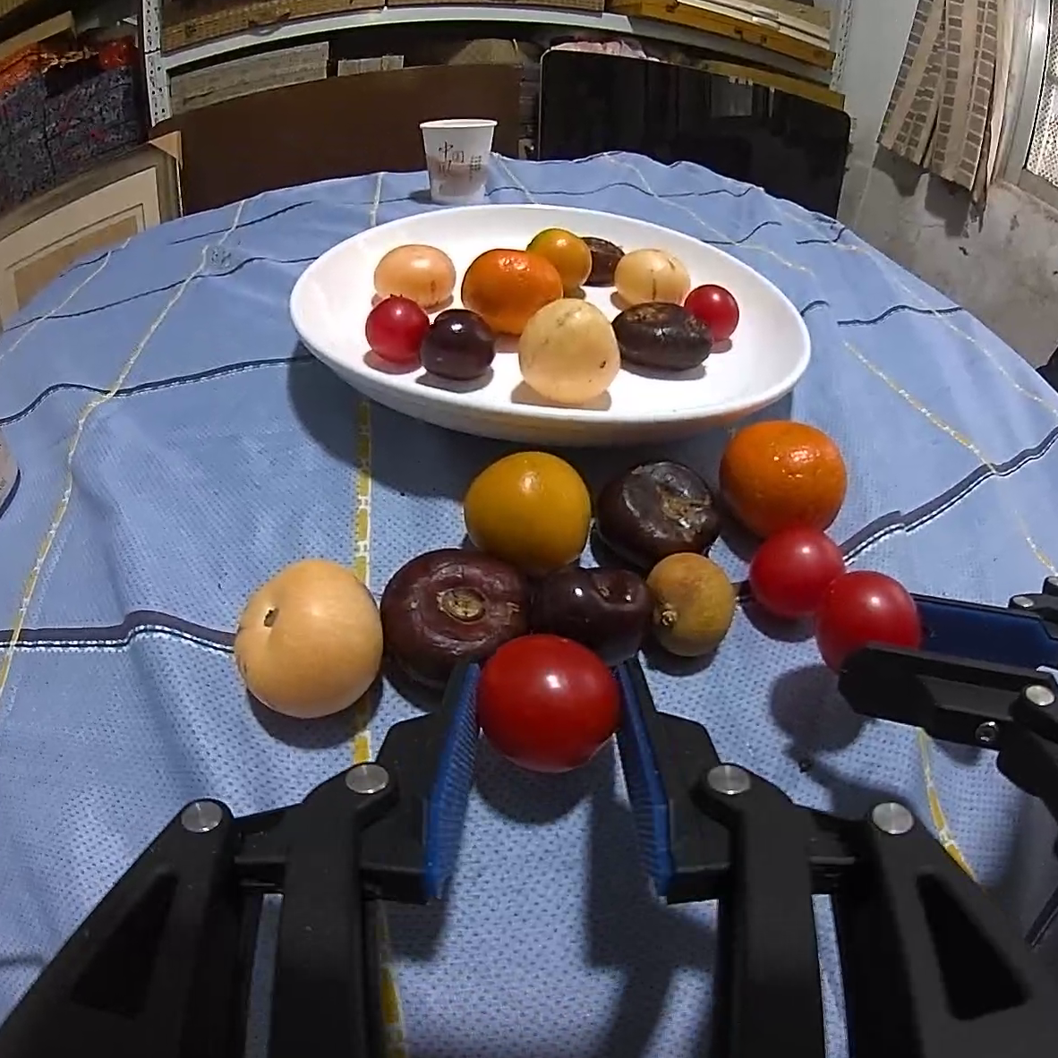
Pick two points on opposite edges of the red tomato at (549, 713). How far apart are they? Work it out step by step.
Real span ≈ 2.9 cm
Opposite edges: (549, 635), (549, 772)
Span in pixels = 772 − 635 = 137 px
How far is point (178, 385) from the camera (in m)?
0.236
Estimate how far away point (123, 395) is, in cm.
23.2
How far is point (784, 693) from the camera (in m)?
0.148
